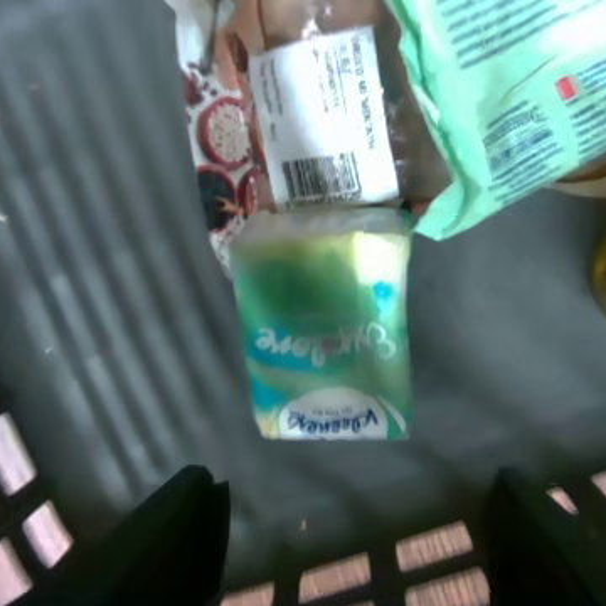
<question>Which way does the mint-green packet at <558, 93> travel if it's shoved outward, away from the photo's middle, left or right?
A. left
B. right</question>
<answer>B. right</answer>
<question>If this picture were projected onto a translucent screen, which side would the mint-green packet at <558, 93> be on for someone watching from behind it: right or left?
A. right
B. left</question>
<answer>B. left</answer>
<question>In a Cartesian frame with y pointing up over the image, would subtracting the y of the green tissue pack at <324, 329> from the y of the white barcode label at <324, 125> give a positive or negative number?
A. positive
B. negative</question>
<answer>A. positive</answer>
<question>Scanning the photo from top to bottom, do you reach the mint-green packet at <558, 93> before the green tissue pack at <324, 329>?
A. no
B. yes</question>
<answer>B. yes</answer>
